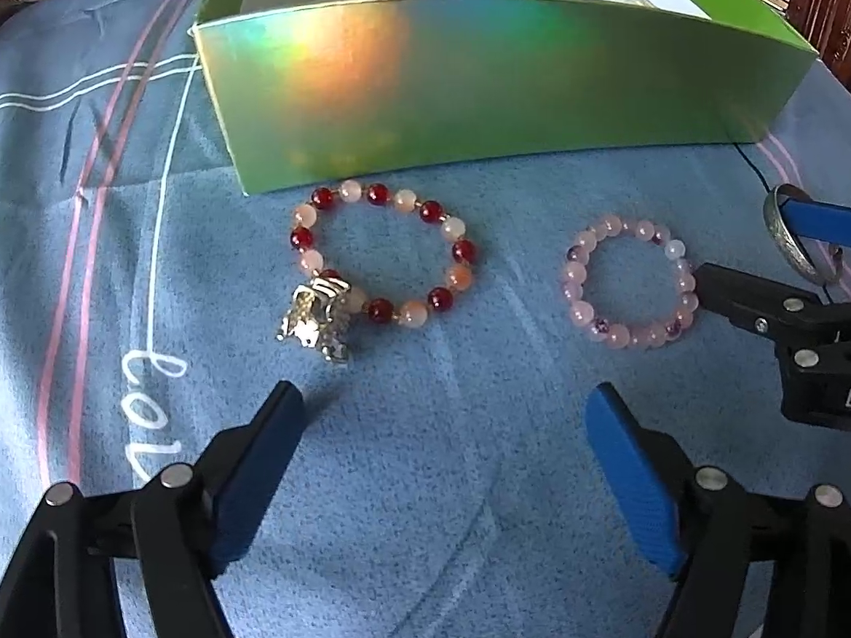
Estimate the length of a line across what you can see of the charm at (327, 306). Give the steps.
Physical size: about 2.2 cm
Opposite edges: (311, 348), (339, 277)
Size in the image = sqrt((339 - 311)^2 + (348 - 277)^2) = 76 px
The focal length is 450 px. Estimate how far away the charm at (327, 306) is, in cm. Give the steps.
Depth = focal length * physical size / size in the image = 450 * 2.2 / 76 = 13.0 cm
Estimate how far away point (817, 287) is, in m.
0.16
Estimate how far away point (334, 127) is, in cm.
13.7
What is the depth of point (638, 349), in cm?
13.9
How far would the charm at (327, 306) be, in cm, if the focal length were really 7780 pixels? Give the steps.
Depth = focal length * physical size / size in the image = 7780 * 2.2 / 76 = 225.2 cm
